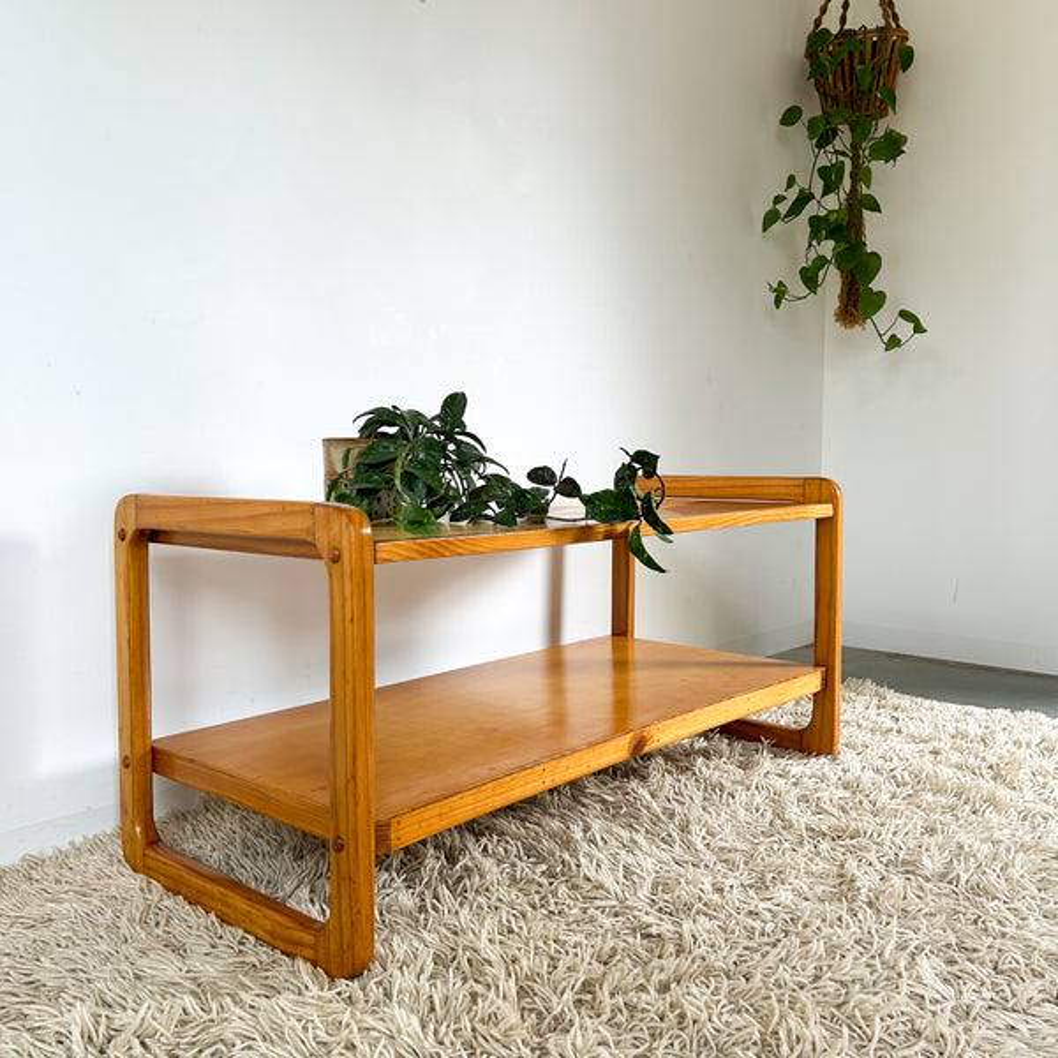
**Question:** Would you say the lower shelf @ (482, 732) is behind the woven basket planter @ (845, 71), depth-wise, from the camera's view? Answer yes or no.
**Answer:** No.

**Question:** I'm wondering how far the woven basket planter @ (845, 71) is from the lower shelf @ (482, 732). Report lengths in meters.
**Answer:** Around 1.899 m.

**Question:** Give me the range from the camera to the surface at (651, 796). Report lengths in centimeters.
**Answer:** Around 213.9 cm.

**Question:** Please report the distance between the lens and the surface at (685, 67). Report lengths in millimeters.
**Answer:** Around 2983 mm.

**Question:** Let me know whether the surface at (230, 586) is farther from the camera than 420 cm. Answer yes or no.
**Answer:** No.

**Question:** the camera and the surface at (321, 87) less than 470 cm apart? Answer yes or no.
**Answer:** Yes.

